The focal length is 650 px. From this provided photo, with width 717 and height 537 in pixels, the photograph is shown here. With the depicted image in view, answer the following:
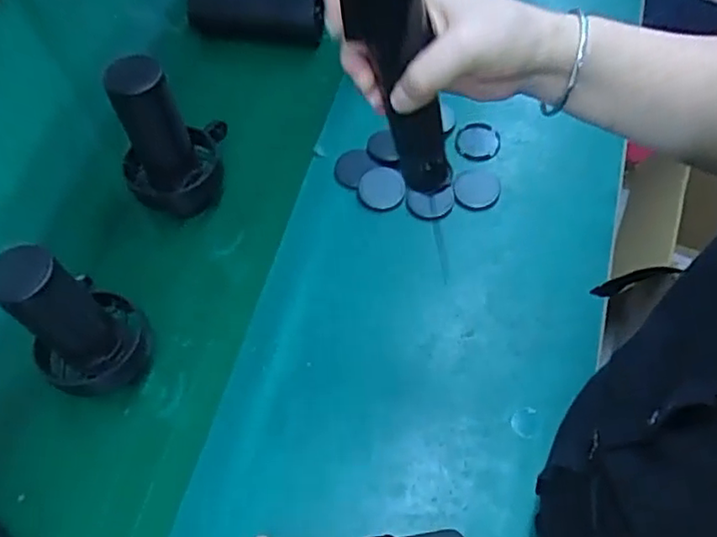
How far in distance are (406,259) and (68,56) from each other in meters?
0.732

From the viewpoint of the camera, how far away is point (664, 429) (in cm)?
24.5

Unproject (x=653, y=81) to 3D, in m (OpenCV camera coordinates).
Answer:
(0.178, -0.111, 0.394)

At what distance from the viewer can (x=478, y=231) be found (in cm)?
69.1

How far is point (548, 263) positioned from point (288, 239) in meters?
0.270

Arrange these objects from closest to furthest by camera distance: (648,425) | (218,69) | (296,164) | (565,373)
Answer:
(648,425) → (565,373) → (218,69) → (296,164)

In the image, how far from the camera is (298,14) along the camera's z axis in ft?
2.695

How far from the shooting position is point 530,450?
56.0cm

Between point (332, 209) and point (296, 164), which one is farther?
point (296, 164)

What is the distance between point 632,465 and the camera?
26.8cm

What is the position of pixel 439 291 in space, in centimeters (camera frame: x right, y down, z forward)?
(8.2, 2.5, 64.7)

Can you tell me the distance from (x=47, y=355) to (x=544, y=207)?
0.502 metres

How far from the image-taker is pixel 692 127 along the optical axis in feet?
1.314

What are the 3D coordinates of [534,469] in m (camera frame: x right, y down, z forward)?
(0.157, 0.180, 0.551)

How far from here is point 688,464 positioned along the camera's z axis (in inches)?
8.67

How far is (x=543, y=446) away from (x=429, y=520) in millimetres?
123

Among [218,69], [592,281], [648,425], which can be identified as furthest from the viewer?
[218,69]

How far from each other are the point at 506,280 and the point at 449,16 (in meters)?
0.338

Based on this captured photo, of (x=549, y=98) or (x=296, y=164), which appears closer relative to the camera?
(x=549, y=98)

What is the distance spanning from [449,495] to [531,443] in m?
0.089

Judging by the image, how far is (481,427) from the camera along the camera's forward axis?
1.896ft

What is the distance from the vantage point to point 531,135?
742 millimetres

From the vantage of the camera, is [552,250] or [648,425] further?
[552,250]
